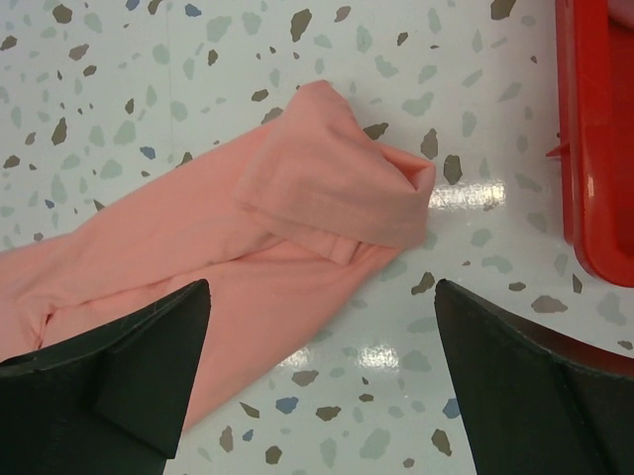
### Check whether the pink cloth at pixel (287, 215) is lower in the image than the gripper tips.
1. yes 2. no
2

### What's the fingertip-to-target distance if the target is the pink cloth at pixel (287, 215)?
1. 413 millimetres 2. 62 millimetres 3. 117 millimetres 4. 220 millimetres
3

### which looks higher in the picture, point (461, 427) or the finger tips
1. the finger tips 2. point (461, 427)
1

